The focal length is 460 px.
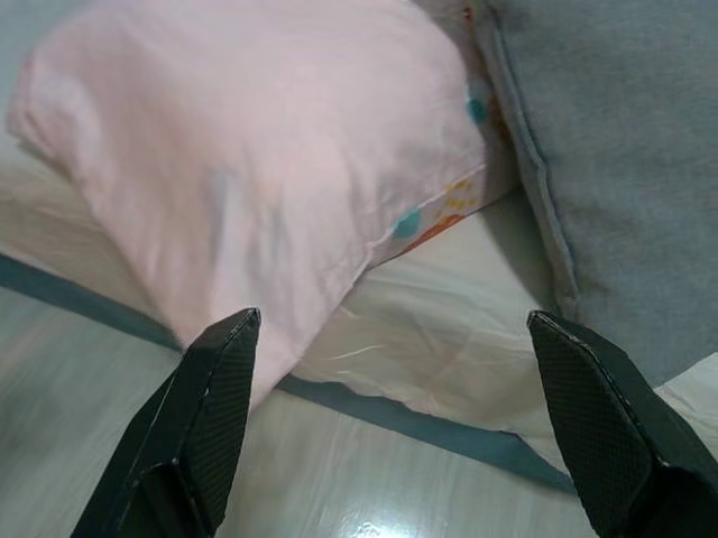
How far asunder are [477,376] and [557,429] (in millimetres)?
318

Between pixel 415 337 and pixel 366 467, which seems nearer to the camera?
pixel 415 337

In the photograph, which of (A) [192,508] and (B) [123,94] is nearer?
(A) [192,508]

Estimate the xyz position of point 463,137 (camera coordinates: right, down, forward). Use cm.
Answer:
(8.3, -9.9, 36.1)

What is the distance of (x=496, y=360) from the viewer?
37.8cm

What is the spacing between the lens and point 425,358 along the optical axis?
1.342 ft

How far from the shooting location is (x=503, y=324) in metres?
0.363

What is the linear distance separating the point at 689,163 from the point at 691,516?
31.2 cm

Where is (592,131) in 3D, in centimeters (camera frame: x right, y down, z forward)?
(15.5, -8.7, 30.2)

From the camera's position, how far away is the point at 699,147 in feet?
1.006

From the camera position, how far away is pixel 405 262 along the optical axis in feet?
1.245

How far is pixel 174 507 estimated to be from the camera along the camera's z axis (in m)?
0.070

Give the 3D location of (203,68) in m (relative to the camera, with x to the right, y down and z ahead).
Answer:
(-0.110, -0.136, 0.319)

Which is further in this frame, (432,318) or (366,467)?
(366,467)

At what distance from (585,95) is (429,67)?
115mm

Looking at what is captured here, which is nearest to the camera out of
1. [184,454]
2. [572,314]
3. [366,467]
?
[184,454]

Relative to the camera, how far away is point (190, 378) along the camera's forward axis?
8.0 cm

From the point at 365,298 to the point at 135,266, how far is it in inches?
6.94

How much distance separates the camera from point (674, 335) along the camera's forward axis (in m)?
0.303

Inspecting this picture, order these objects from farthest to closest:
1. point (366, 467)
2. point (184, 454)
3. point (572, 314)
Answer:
1. point (366, 467)
2. point (572, 314)
3. point (184, 454)

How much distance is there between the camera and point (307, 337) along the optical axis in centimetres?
27.0

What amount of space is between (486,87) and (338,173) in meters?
0.161

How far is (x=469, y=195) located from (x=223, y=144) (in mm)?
208
